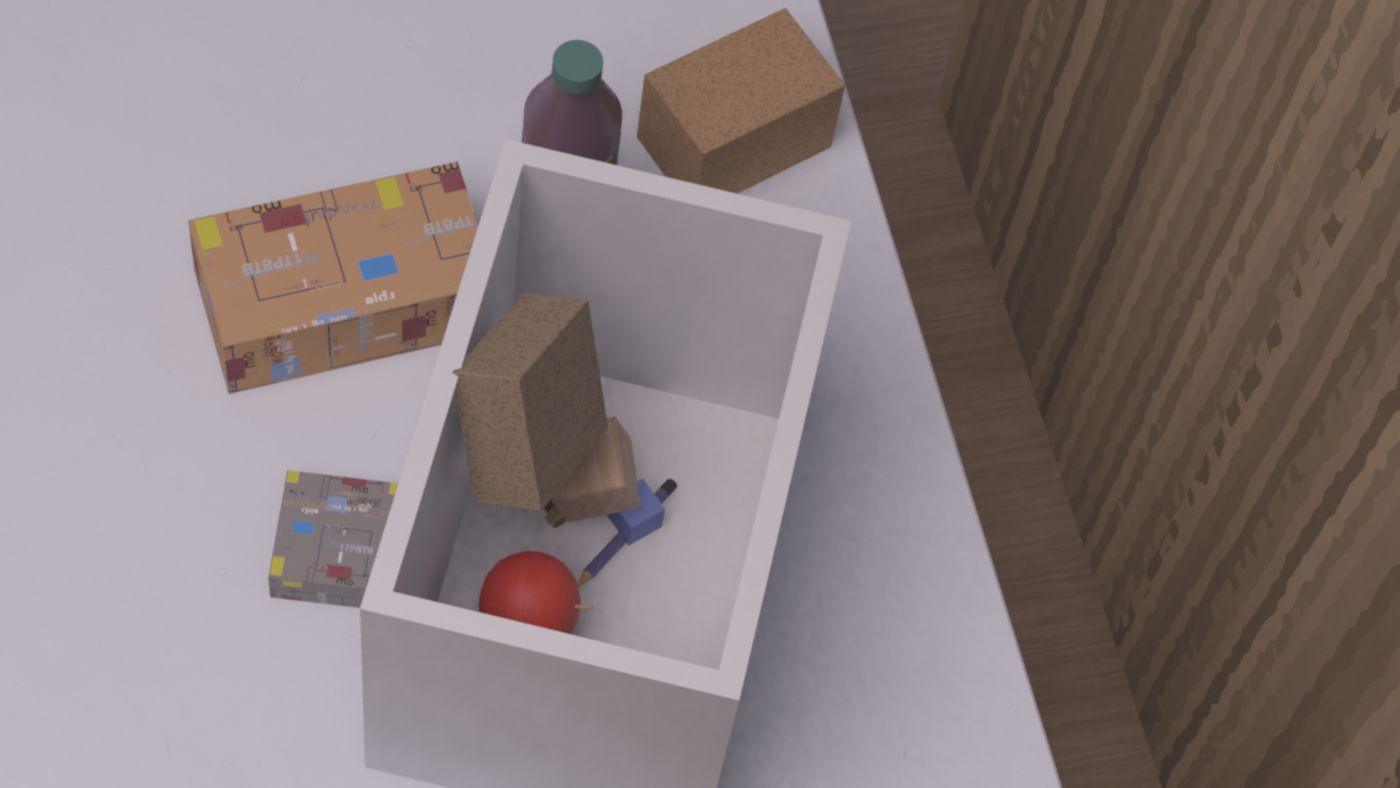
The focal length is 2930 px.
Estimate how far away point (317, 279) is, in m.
1.780
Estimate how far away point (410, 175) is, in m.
1.822
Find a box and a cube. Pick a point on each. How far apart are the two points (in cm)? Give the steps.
Box: at (328, 537), depth ≈ 173.3 cm
Cube: at (640, 517), depth ≈ 175.9 cm
Gap across the image ≈ 18.4 cm
Depth gap = 175.9 − 173.3 = 2.6 cm
Total distance = √(gap across the image² + depth gap²) = √(18.4² + 2.6²) = 18.6 cm
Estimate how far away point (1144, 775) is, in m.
2.652
